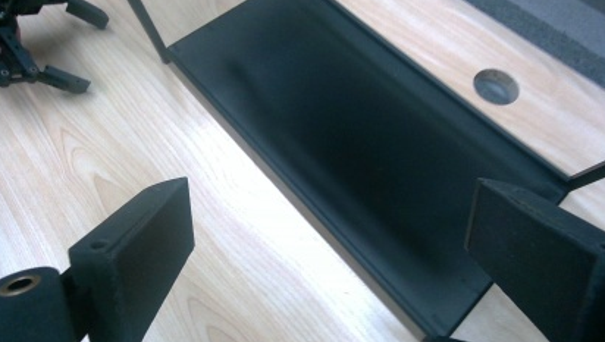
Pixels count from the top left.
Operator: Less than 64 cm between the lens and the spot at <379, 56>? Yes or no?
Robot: Yes.
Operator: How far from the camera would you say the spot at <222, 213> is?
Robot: ~31.1 cm.
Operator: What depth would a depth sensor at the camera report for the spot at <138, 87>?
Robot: ~37.4 cm.
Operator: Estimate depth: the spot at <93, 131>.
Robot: ~35.0 cm.
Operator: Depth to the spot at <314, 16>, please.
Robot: ~41.5 cm.
